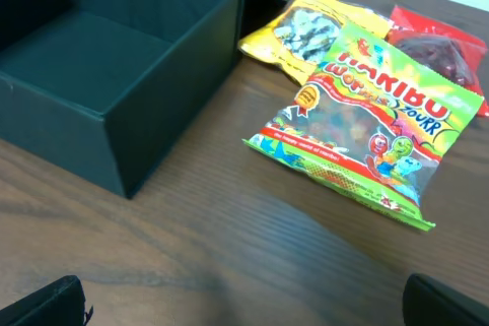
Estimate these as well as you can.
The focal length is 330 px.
How far is the Haribo bag seen at column 368, row 128 laterally from where the fingertips are? [centimetres] Leave out the unit. Use signs: + is left.
Answer:
-10
How far is the red packet seen at column 440, row 46 laterally from where the fingertips are? [centimetres] Leave out the unit. Count left as positive.
Answer:
-21
How far is the yellow packet seen at column 289, row 45 laterally from where the fingertips are? [centimetres] Leave out the unit. Count left as positive.
Answer:
-5
